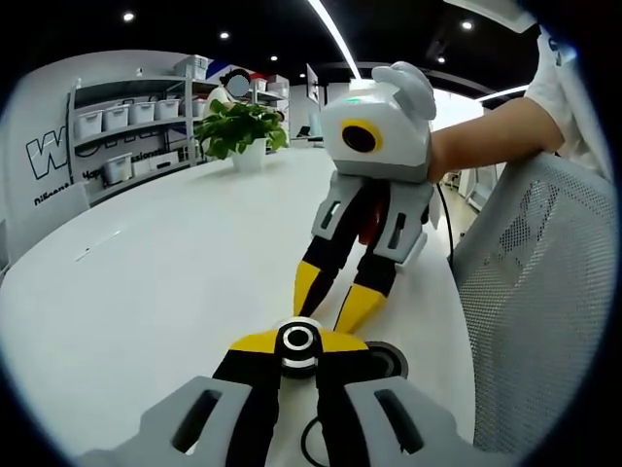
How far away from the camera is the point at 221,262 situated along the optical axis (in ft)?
0.747

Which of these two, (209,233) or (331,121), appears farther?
(209,233)

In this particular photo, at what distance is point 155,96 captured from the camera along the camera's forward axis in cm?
170.0

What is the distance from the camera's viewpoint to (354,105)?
0.326ft

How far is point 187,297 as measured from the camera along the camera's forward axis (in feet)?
0.568

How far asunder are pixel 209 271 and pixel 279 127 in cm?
68.3

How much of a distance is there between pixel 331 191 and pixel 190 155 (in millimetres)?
2644

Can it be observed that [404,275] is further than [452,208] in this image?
No

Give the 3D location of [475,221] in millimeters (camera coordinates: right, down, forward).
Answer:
(231, -20, 207)

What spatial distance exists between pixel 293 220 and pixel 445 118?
617.5 cm

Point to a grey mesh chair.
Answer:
(544, 292)

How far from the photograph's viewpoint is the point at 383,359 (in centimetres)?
10.3

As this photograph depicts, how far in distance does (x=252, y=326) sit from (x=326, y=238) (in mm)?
91

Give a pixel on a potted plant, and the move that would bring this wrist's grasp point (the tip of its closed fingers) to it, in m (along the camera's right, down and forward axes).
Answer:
[238, 126], offset (-0.246, -0.454, 0.526)

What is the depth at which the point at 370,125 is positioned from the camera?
0.102 metres

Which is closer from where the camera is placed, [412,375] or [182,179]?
[412,375]

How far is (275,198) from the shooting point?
1.416ft

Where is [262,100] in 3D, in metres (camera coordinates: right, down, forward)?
(-0.926, -2.946, 3.703)

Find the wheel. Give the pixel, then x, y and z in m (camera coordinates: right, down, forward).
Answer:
[299,341], at (-0.004, 0.067, 0.120)

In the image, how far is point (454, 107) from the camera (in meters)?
3.674
